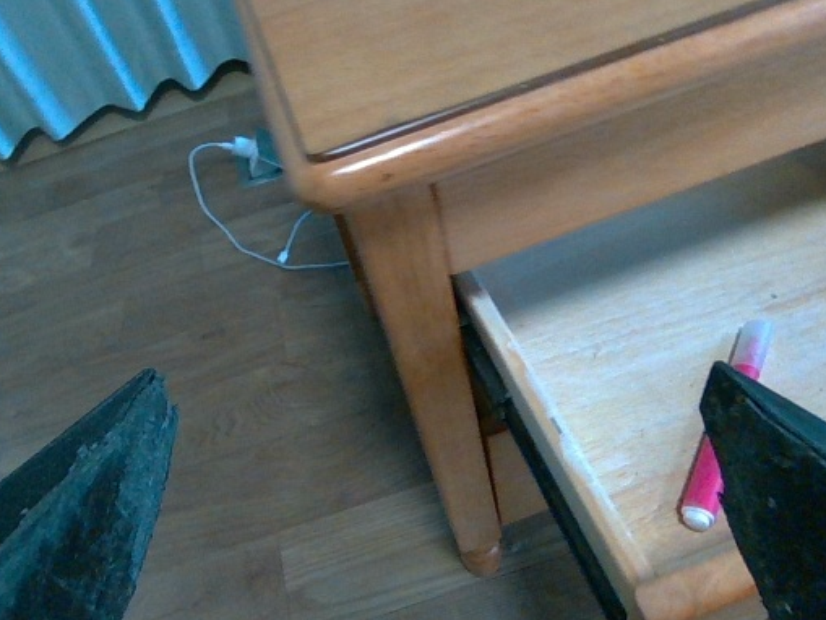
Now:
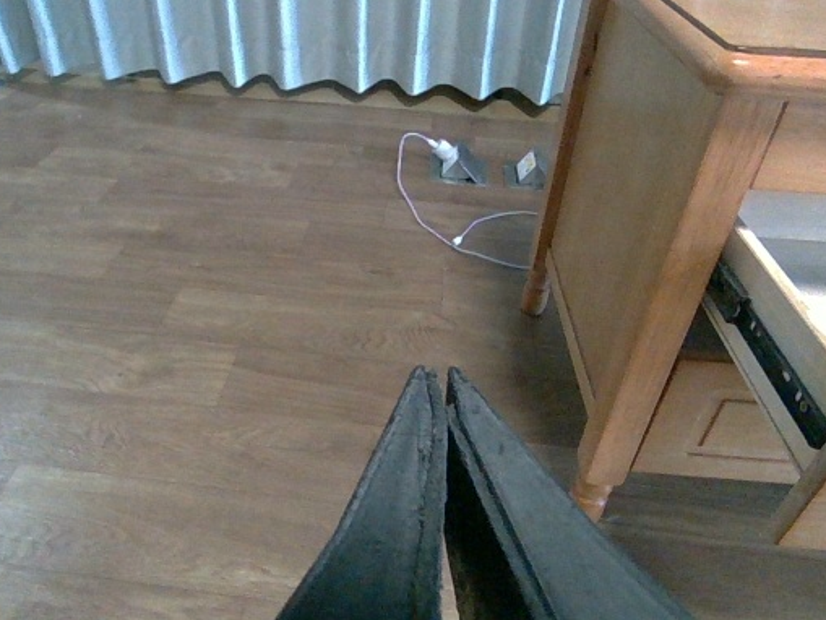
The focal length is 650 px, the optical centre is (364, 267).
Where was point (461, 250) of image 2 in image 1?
[290, 267]
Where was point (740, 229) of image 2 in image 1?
[473, 299]
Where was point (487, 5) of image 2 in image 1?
out of view
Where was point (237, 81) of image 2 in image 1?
[4, 152]
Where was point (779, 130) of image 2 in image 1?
[445, 209]
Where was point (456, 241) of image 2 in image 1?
[282, 257]
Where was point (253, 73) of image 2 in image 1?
[20, 133]
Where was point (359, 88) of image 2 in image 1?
[137, 105]
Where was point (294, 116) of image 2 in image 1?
[82, 165]
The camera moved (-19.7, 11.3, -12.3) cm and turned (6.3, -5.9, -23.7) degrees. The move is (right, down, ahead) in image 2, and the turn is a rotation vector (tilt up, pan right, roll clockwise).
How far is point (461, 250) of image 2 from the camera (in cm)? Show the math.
Match in image 1: (290, 267)
Lens distortion: small
With the camera's turn undone = (290, 267) rotated by (-6.3, 5.9, 23.7) degrees = (347, 320)
Parallax in x = 347 − 461 = -114 px
Pixels from centre = 347 − 364 = -17 px
Depth = (focal length × move right − pixels from centre × move ahead) ÷ parallax = (650 × (-19.7) − (-17) × (-12.3)) ÷ (-114) = (-12805 − 209.1) ÷ (-114) = -13014.1 ÷ (-114) = 114.2 cm
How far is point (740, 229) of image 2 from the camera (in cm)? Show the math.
Match in image 1: (473, 299)
Lens distortion: small
With the camera's turn undone = (473, 299) rotated by (-6.3, 5.9, 23.7) degrees = (506, 428)
Parallax in x = 506 − 740 = -234 px
Pixels from centre = 506 − 364 = 142 px
Depth = (focal length × move right − pixels from centre × move ahead) ÷ parallax = (650 × (-19.7) − 142 × (-12.3)) ÷ (-234) = (-12805 − (-1746.6)) ÷ (-234) = -11058.4 ÷ (-234) = 47.3 cm
